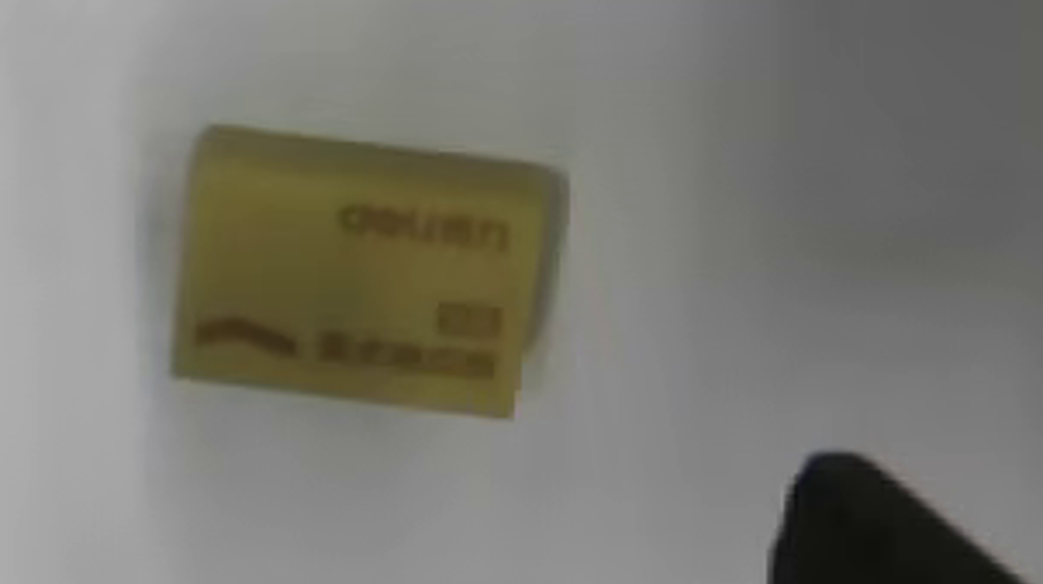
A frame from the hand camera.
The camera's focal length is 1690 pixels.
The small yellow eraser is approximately 3 cm in width.
